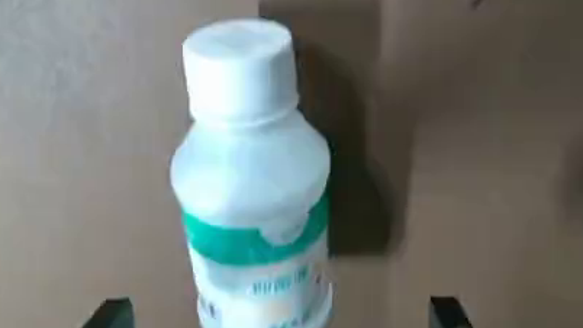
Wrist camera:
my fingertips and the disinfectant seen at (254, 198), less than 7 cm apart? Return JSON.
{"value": true}
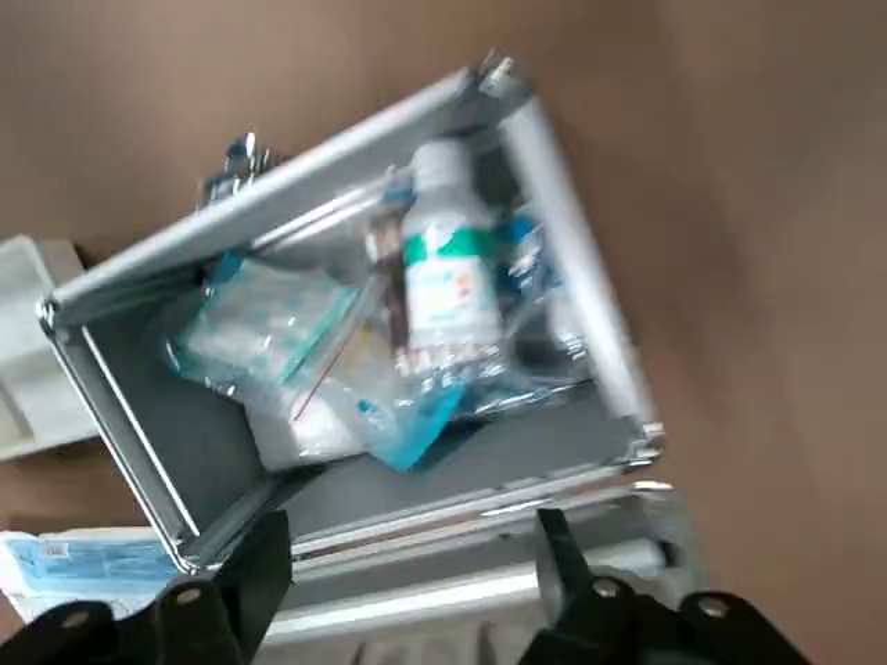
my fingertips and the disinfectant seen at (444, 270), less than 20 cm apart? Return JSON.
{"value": true}
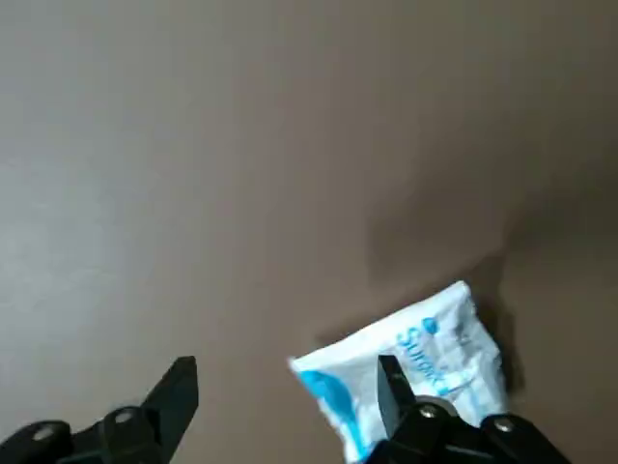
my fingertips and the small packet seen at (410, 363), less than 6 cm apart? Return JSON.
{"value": false}
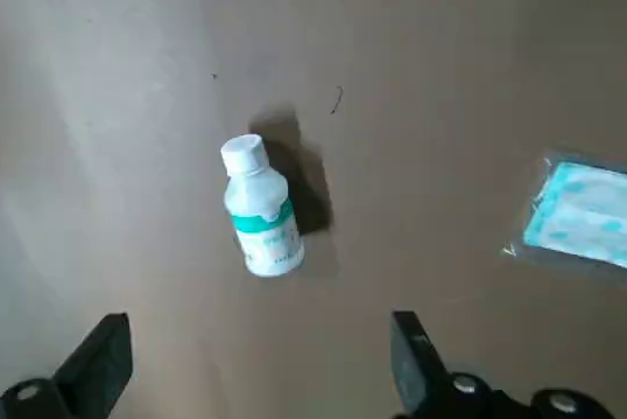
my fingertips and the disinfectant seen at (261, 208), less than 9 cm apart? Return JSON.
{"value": false}
